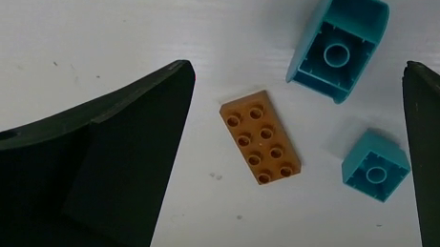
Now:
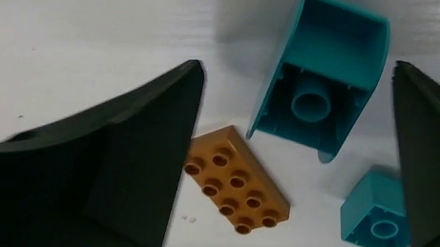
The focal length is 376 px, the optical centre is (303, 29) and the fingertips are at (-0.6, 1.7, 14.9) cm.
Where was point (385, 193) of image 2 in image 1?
[378, 146]
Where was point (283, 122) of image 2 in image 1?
[316, 68]
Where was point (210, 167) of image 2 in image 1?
[246, 120]
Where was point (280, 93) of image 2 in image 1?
[317, 45]
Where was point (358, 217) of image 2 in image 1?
[357, 163]
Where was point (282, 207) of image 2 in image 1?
[295, 162]
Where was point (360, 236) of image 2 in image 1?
[357, 181]
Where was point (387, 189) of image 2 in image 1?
[379, 144]
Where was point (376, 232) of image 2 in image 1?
[370, 177]
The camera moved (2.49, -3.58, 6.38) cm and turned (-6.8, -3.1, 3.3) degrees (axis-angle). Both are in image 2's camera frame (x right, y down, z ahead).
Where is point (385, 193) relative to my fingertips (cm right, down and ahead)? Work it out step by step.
In image 1: (378, 146)
Lens distortion: small
Without the rotation = (378, 146) rotated by (6.8, 3.1, -3.3) degrees = (402, 95)
Parallax in y = 95 − 193 = -98 px
Pixels from centre = 95 − 29 = 66 px
Depth = (focal length × move down − pixels from centre × move ahead) / parallax = (376 × (-3.58) − 66 × 6.38) / (-98) = (-1346.08 − 421.08) / (-98) = -1767.16 / (-98) = 18.0 cm
Right of the camera = (x − centre x) × depth / focal length = (385 − 303) × 18.0 / 376 = 3.9 cm
Down from the camera = (y − centre y) × depth / focal length = (193 − 29) × 18.0 / 376 = 7.9 cm
Offset = (right, down, depth) − fingertips = (3.9, 7.9, 18.0) − (-0.6, 1.7, 14.9) = (4.5, 6.2, 3.1) cm
Between the fingers? no
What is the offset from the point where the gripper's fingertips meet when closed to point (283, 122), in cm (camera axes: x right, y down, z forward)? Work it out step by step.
In image 1: (316, 68)
Lens distortion: small
Without the rotation = (316, 68) rotated by (6.8, 3.1, -3.3) degrees = (337, 22)
Parallax in y = 22 − 122 = -100 px
Pixels from centre = 22 − 29 = -7 px
Depth = (focal length × move down − pixels from centre × move ahead) / parallax = (376 × (-3.58) − (-7) × 6.38) / (-100) = (-1346.08 − (-44.66)) / (-100) = -1301.42 / (-100) = 13.0 cm
Right of the camera = (x − centre x) × depth / focal length = (283 − 303) × 13.0 / 376 = -0.7 cm
Down from the camera = (y − centre y) × depth / focal length = (122 − 29) × 13.0 / 376 = 3.2 cm
Offset = (right, down, depth) − fingertips = (-0.7, 3.2, 13.0) − (-0.6, 1.7, 14.9) = (-0.1, 1.5, -1.9) cm
Between the fingers? yes
